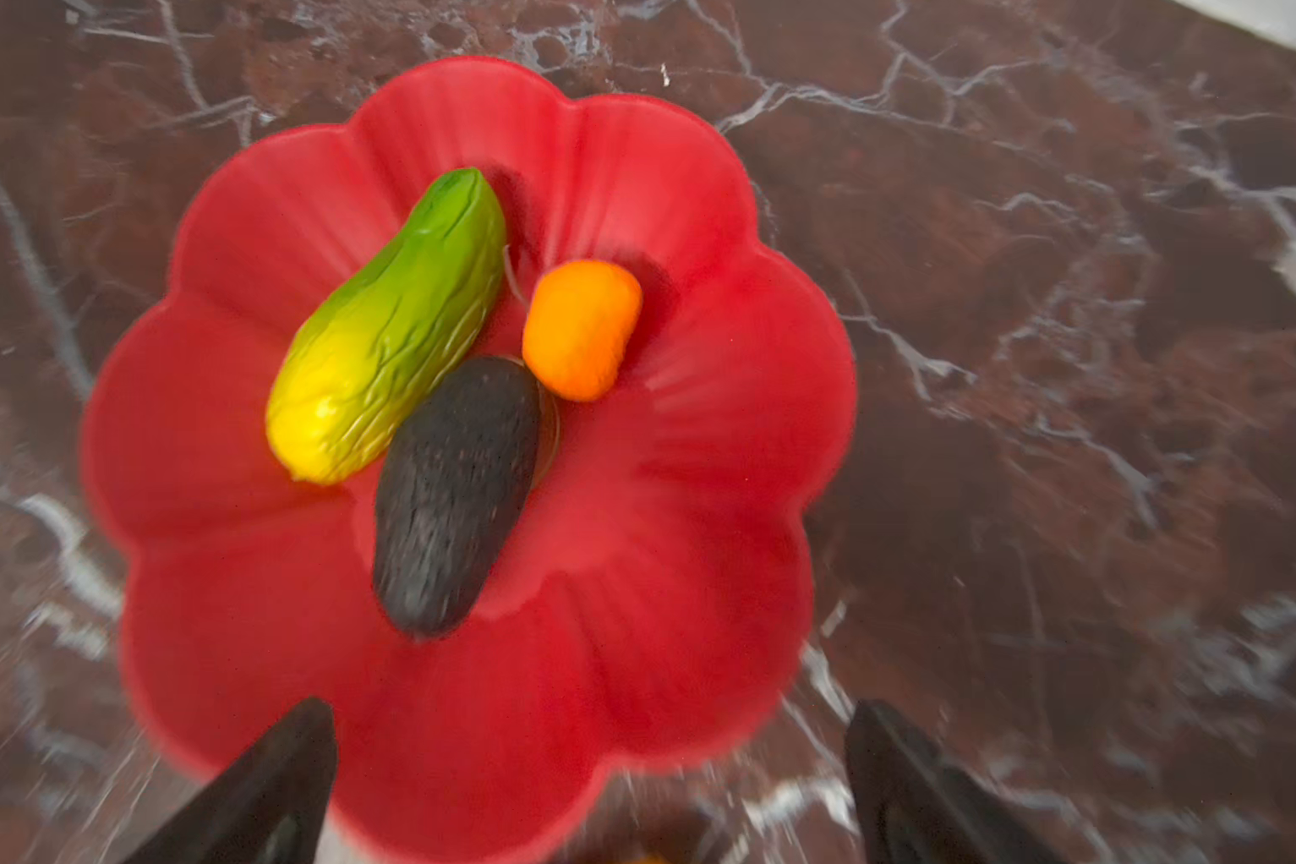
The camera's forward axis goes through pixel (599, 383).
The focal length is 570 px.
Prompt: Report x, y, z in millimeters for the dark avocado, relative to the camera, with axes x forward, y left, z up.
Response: 186, 42, -23

